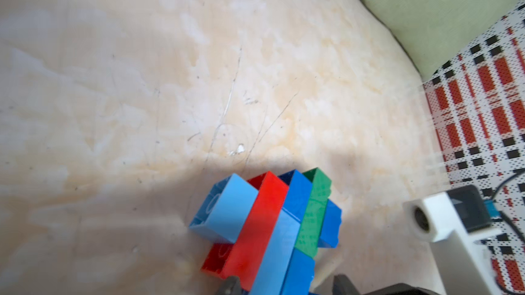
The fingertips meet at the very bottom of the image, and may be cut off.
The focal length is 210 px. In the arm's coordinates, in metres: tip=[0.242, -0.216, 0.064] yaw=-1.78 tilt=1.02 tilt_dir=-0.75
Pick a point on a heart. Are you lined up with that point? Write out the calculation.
Heart: pixel (275, 229)
Spot straight below the gripper: (257, 281)
Error right in the image: about 0.011 m
Error up in the image: about 0.027 m
Image right, in the arm's axes = (cos(yaw), sin(yaw)) = (cos(-1.78), sin(-1.78)) = (-0.208, -0.978)
Image up, in the arm's axes = (-sin(yaw), cos(yaw)) = (0.978, -0.208)
Move = error right * image right + error up * image up = 0.011 * (-0.208, -0.978) + 0.027 * (0.978, -0.208) = (0.024, -0.016) m
New position = tip + move = (0.242, -0.216) + (0.024, -0.016) = (0.266, -0.232) m
Length of the move = sqrt(0.024^2 + (-0.016)^2) = 0.029 m
Lined up (within 0.02 m)? 0.029 >= 0.02, so no
